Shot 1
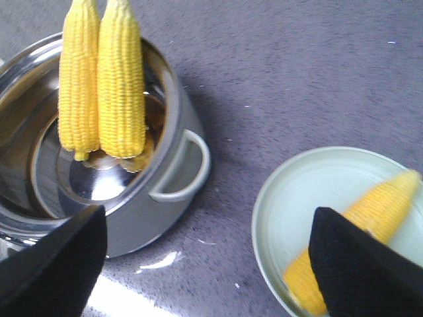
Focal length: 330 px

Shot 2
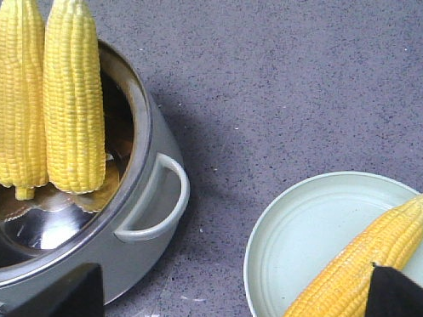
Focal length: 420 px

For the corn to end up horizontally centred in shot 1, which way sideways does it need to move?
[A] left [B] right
B
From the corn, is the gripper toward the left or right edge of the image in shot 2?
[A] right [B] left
B
